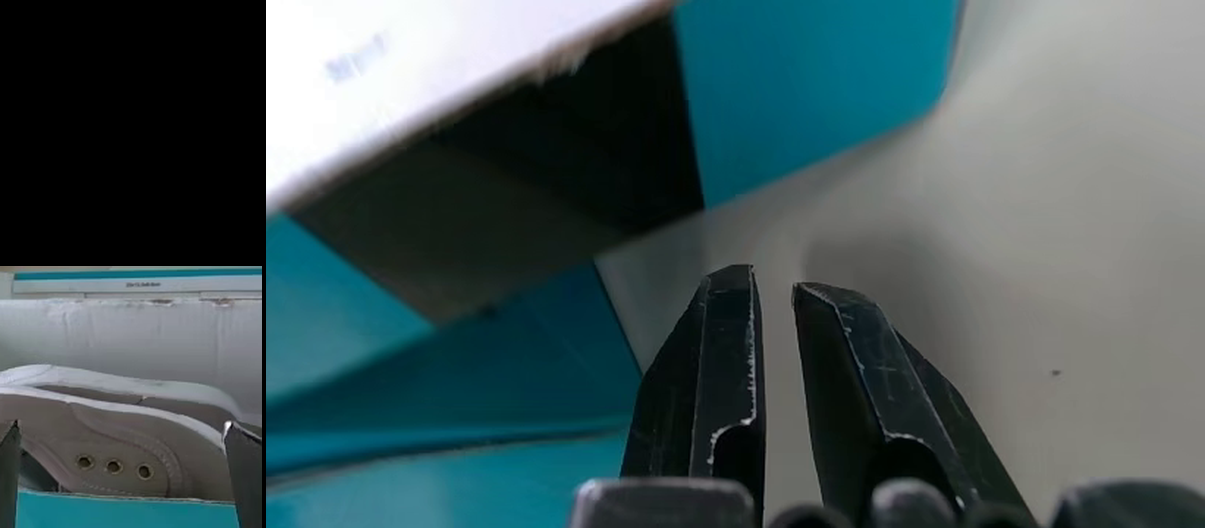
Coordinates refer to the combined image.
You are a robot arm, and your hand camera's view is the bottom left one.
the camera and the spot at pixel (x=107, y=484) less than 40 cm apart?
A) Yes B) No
A) Yes
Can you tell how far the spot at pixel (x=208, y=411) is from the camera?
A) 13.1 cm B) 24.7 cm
B) 24.7 cm
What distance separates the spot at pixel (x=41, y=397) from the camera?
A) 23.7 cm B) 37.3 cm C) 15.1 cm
A) 23.7 cm
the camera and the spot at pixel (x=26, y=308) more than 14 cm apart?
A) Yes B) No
A) Yes
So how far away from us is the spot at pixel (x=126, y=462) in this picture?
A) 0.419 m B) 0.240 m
B) 0.240 m
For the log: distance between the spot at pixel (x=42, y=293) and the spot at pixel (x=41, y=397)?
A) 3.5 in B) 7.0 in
A) 3.5 in
